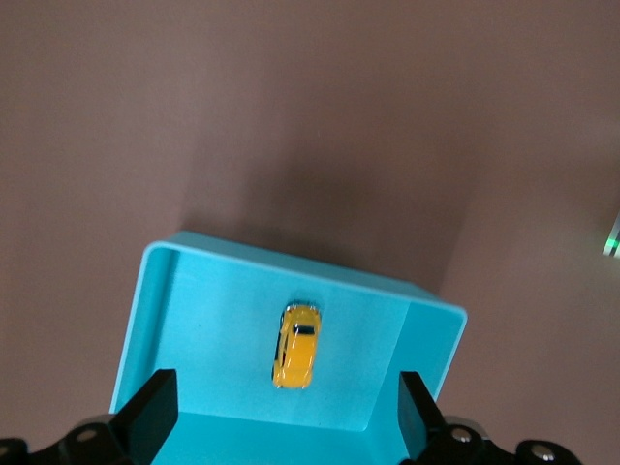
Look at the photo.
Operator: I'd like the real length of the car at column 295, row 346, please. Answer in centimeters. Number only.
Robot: 10.1
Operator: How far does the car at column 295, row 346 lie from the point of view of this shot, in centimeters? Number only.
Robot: 42.6
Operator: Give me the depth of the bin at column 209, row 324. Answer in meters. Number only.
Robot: 0.439
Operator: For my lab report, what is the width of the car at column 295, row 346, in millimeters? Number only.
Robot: 48
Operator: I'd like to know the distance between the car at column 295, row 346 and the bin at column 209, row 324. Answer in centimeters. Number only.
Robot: 10.5
